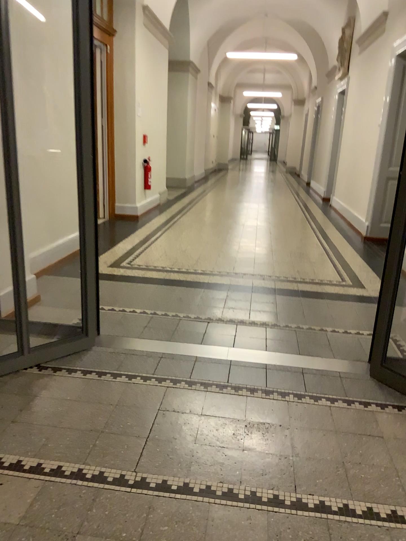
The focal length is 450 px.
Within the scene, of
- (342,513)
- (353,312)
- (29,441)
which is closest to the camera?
(342,513)

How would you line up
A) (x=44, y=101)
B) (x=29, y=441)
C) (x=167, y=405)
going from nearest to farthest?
(x=29, y=441)
(x=167, y=405)
(x=44, y=101)

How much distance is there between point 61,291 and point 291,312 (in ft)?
5.65

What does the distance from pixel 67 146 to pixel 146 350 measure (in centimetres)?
250

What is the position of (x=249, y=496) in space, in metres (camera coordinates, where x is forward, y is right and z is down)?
(1.60, 0.17, 0.83)

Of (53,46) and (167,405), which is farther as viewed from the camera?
(53,46)

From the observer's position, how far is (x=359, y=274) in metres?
4.49

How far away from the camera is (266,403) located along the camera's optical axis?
2.18 meters

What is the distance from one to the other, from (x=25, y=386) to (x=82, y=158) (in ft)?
3.94

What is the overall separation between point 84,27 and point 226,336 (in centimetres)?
298

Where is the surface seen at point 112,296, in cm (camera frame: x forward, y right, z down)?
(360, -72, 25)

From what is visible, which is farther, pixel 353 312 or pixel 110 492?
pixel 353 312

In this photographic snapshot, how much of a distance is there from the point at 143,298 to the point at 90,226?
1.21m

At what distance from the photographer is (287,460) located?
5.86 feet

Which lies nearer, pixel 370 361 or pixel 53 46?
pixel 370 361

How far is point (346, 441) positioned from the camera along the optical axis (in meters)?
1.92

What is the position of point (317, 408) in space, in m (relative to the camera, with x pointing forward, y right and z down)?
(2.16, 0.55, 0.69)

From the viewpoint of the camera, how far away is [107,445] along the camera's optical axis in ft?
5.98

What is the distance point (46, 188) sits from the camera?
3.97m

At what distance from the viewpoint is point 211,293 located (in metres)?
3.75

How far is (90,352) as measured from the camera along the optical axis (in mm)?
2594

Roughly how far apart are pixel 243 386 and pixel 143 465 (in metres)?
0.75

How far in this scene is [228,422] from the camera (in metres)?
2.01
